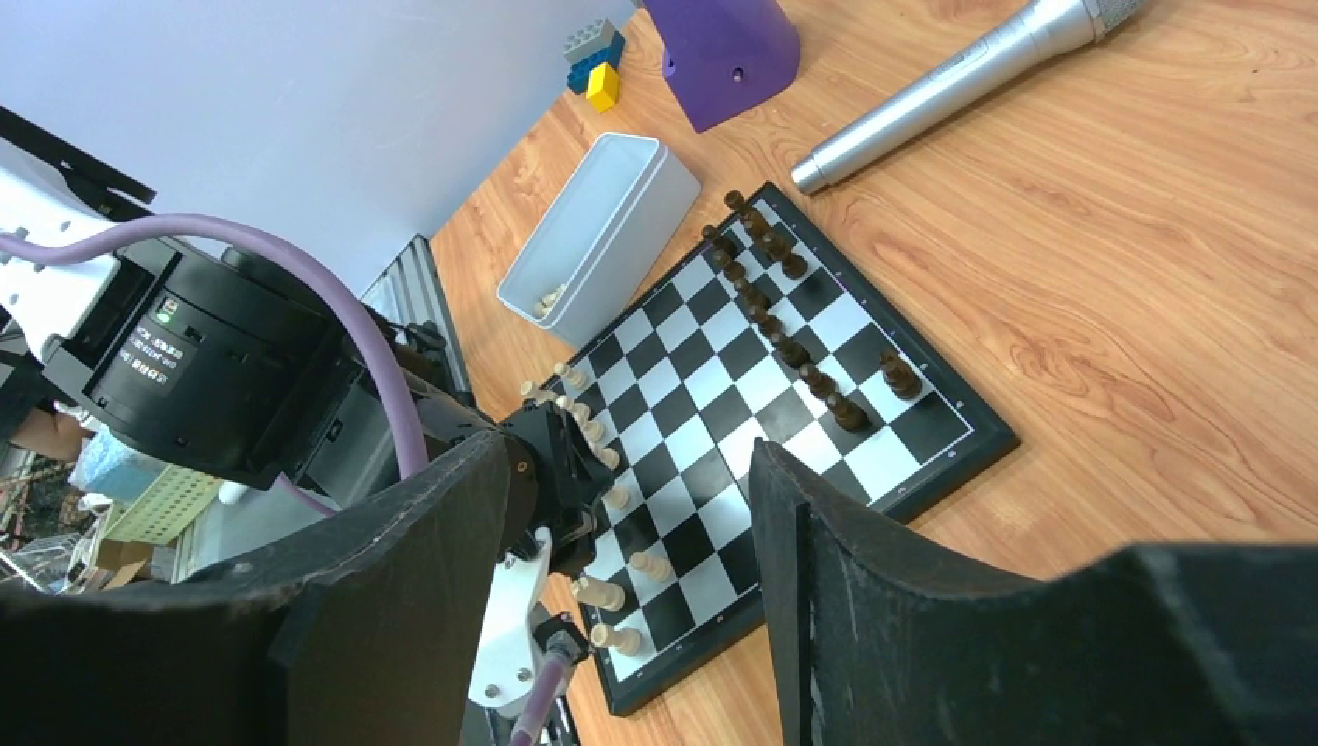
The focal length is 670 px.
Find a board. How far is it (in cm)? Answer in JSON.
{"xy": [693, 389], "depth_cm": 47.6}
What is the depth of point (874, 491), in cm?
36.5
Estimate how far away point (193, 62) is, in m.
0.721
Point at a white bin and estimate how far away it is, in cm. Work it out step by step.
Pixel: (633, 202)
Endpoints: (541, 327), (661, 143)
Size in pixels = √((661 − 541)² + (327 − 143)²) = 220 px
Actual size ≈ 18.3 cm
Depth = focal length × actual size / size in pixels = 670 × 18.3 / 220 = 55.7 cm
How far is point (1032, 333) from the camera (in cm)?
36.6
